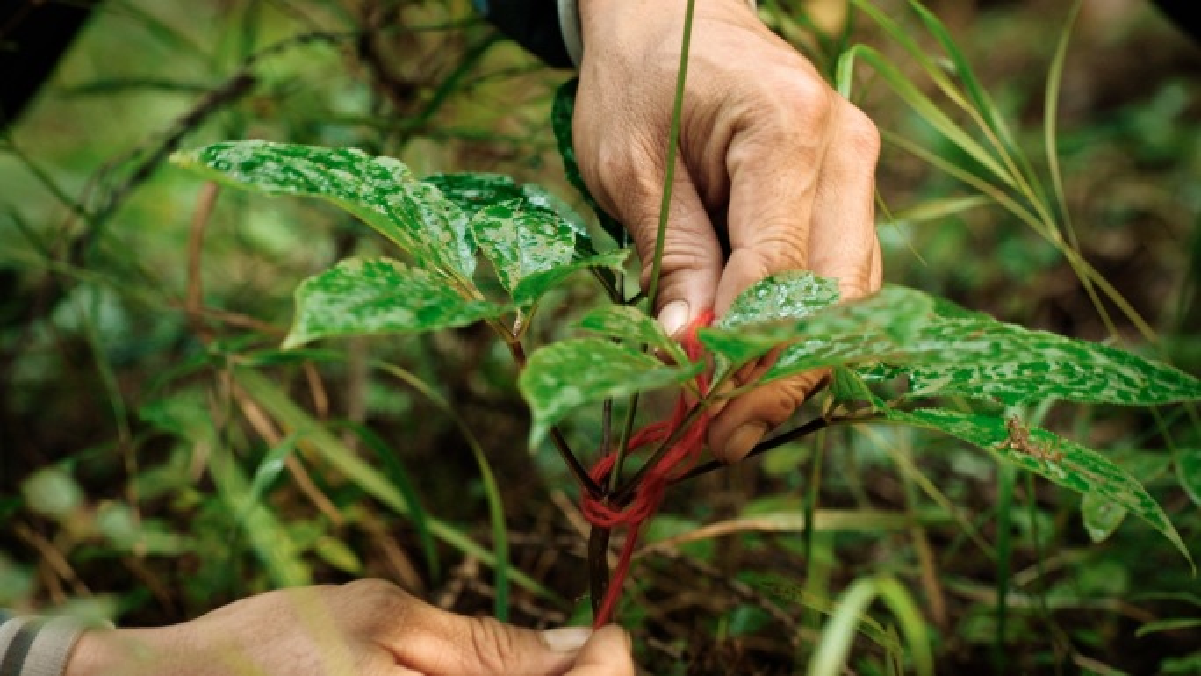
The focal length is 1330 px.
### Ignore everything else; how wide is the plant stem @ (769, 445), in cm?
0.3 centimetres

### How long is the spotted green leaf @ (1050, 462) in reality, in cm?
10.6 centimetres

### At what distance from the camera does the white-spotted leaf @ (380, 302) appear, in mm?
368 millimetres

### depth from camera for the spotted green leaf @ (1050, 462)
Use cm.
41.9 centimetres

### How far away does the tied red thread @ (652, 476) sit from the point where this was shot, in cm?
44.2 centimetres

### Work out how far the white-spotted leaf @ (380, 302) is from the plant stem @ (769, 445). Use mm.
154 millimetres

